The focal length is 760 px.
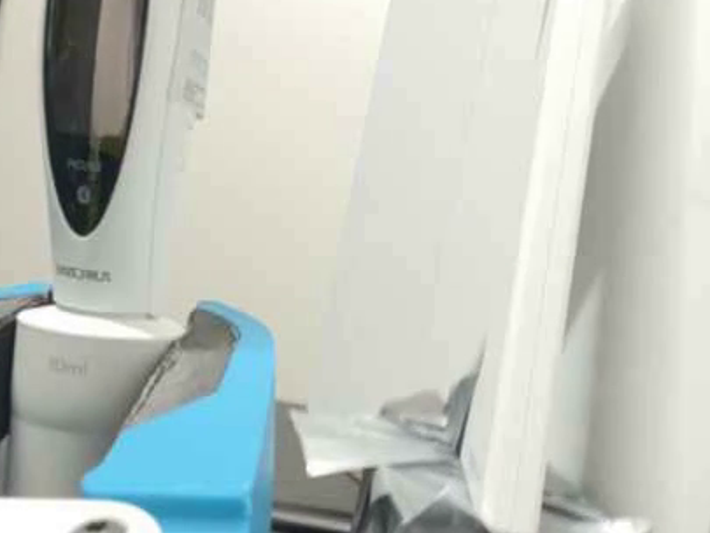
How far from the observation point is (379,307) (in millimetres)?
512

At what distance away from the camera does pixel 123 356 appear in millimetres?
118

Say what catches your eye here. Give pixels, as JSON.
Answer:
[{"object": "pale sticker", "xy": [202, 0]}]

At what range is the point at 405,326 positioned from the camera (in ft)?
1.55

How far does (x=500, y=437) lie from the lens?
0.27 metres

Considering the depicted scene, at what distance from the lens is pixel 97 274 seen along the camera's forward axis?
0.12 m

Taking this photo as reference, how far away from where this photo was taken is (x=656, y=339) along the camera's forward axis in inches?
12.36

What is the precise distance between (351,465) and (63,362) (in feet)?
0.70

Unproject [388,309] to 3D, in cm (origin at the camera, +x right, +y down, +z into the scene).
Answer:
(2.2, 2.8, 49.9)

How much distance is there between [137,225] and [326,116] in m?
1.03

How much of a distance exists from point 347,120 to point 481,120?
707mm

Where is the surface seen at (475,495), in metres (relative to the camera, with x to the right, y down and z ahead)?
(0.044, 0.083, 0.281)

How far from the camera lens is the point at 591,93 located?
289mm

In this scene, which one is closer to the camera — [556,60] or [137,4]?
[137,4]

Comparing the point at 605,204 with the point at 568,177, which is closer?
the point at 568,177

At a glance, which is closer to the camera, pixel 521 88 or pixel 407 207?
pixel 521 88

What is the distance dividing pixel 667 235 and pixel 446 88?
20.3cm

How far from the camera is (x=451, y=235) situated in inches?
17.50
